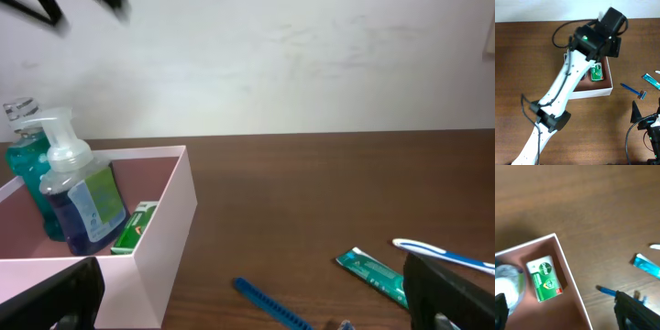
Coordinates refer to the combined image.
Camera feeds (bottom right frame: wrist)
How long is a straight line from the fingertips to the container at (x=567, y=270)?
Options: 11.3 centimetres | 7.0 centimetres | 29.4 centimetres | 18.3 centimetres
18.3 centimetres

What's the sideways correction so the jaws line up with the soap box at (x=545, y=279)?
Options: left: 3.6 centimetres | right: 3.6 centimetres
left: 3.6 centimetres

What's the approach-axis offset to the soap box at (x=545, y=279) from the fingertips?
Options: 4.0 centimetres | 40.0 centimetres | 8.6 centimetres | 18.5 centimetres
18.5 centimetres

